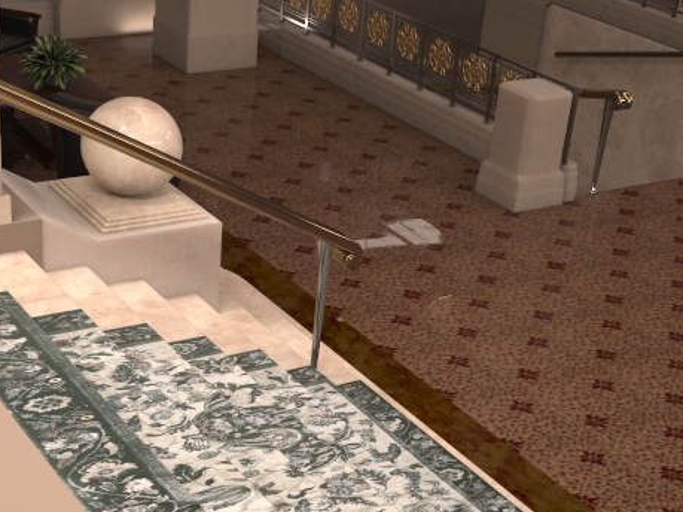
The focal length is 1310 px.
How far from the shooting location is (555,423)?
6655 millimetres

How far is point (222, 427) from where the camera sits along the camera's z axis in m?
4.97

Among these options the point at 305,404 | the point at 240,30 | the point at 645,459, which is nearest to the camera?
the point at 305,404

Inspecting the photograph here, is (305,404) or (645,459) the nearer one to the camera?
(305,404)

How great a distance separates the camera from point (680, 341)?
766 cm

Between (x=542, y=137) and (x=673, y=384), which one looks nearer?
(x=673, y=384)

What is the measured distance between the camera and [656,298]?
8.20 metres

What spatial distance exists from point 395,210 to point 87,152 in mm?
3162

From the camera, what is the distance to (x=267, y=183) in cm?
943

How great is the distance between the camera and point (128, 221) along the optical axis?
639 centimetres

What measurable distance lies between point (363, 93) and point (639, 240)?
3294mm

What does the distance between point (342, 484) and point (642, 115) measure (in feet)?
34.3

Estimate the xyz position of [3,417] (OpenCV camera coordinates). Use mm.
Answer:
(-1151, 547, 4397)

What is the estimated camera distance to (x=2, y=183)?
20.9ft

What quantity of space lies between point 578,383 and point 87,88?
445 centimetres

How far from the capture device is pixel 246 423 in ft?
16.5

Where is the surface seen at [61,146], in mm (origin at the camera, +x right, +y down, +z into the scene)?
(-1735, -672, 8197)

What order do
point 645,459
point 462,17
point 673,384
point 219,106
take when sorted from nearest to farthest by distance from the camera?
point 645,459 → point 673,384 → point 219,106 → point 462,17

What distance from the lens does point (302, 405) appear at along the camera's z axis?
5.69m

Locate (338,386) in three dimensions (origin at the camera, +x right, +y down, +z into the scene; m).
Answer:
(-0.01, 0.65, 6.49)

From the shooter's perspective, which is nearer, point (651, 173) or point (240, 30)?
point (240, 30)

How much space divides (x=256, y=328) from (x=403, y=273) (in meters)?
1.76

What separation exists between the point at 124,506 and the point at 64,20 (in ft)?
29.8
